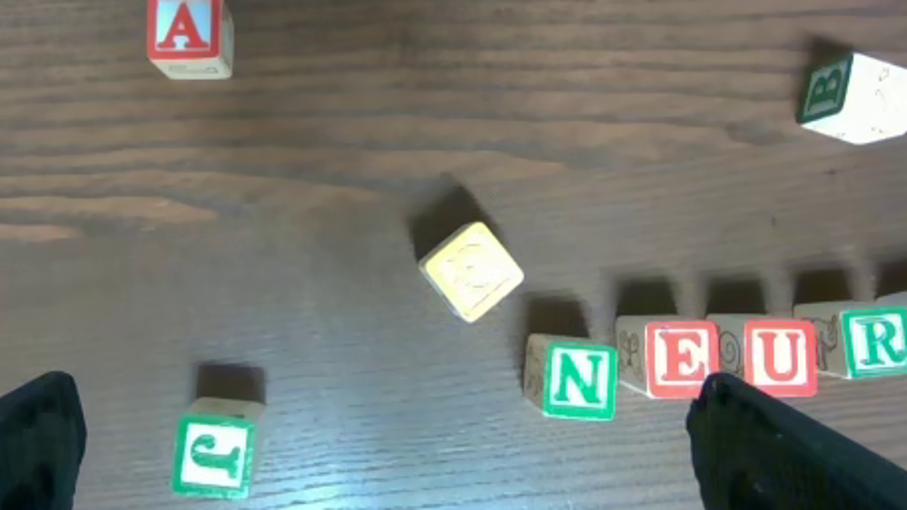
If you index the photo as a matrix with rows counted from the top, does the green cube near column 215, row 443 sit in an earlier row than the yellow-faced cube near column 471, row 270?
Answer: No.
In image coordinates where x increases rightward, what sign, negative or positive, does the horizontal displacement from the yellow-faced cube near column 471, row 270 to the green cube near column 215, row 443 have?
Answer: Negative.
Counting sideways only, which of the green cube near column 215, row 443 or the yellow-faced cube near column 471, row 270 sits farther from the right side of the frame?
Answer: The green cube.
